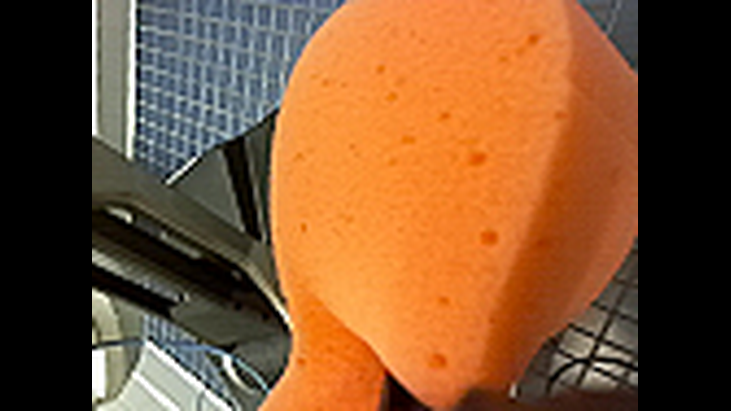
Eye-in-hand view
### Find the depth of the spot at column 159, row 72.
1042 mm.

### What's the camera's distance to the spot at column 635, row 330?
600 mm.

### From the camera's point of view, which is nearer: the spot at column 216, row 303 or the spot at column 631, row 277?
The spot at column 216, row 303.

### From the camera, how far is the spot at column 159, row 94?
1059 mm.

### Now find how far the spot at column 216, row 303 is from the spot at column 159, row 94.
923 mm.

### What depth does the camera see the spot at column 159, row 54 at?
1028 mm.

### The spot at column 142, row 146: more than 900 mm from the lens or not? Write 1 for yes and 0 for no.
1

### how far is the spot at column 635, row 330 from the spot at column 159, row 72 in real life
1223 mm.

